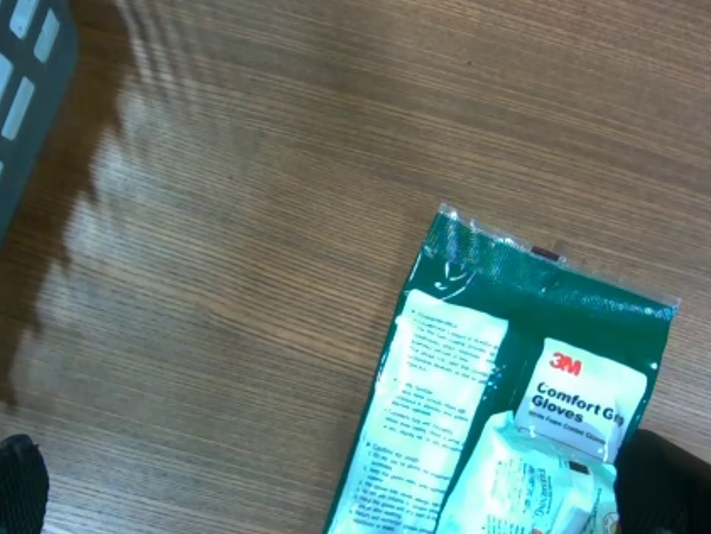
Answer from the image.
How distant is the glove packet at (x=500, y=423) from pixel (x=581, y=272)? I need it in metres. 0.091 m
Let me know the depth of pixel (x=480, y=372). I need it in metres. 0.272 m
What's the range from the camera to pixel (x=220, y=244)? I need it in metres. 0.281 m
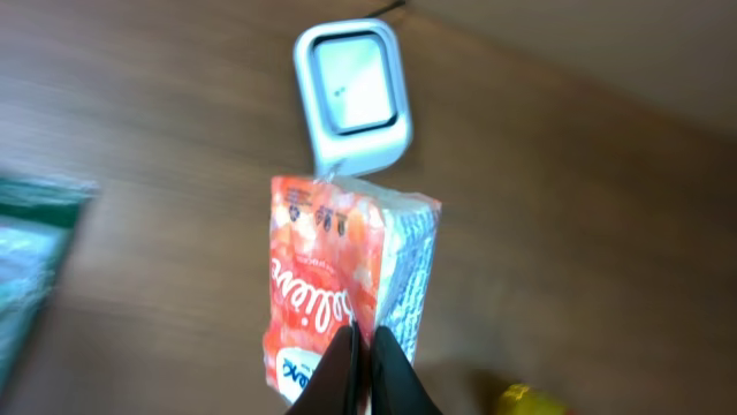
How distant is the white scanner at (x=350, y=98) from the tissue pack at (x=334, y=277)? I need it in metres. 0.244 m
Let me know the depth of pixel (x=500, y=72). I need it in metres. 0.460 m
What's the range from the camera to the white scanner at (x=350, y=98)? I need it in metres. 0.320 m
